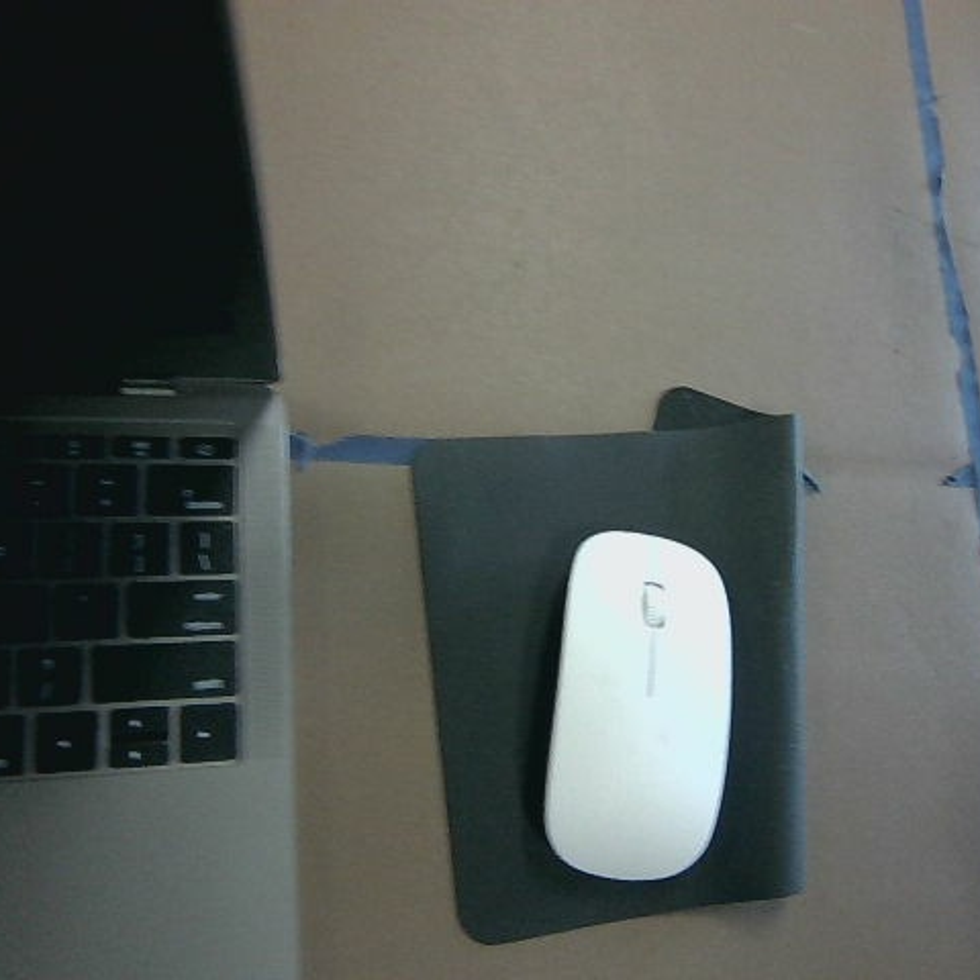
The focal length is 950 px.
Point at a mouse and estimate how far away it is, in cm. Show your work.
Pixel: (644, 682)
Edge pixels: (624, 881), (662, 538)
Size in pixels = √((662 − 624)² + (881 − 538)²) = 345 px
Actual size ≈ 11.2 cm
Distance = focal length × actual size / size in pixels = 950 × 11.2 / 345 = 30.8 cm
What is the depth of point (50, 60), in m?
0.148
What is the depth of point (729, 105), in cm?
40.5
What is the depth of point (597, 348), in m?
0.359
